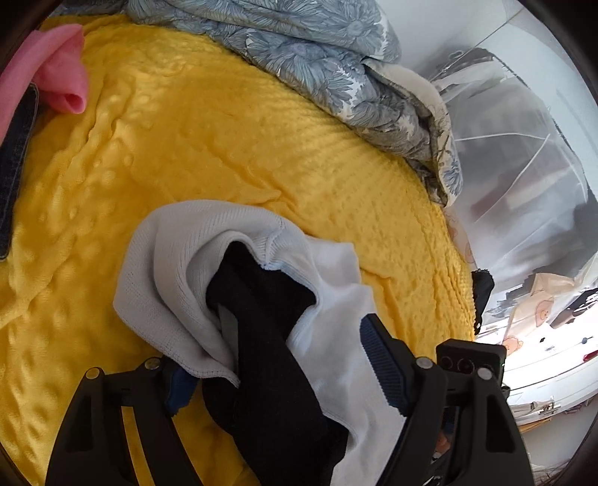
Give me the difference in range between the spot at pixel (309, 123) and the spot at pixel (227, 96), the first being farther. 0.088 meters.
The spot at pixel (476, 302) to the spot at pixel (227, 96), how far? 0.834 meters.
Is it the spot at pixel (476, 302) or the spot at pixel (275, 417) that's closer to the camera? The spot at pixel (275, 417).
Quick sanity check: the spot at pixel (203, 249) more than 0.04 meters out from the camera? Yes.
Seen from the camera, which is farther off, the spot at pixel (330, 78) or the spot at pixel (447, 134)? The spot at pixel (447, 134).
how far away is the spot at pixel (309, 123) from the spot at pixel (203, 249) 0.270 meters.
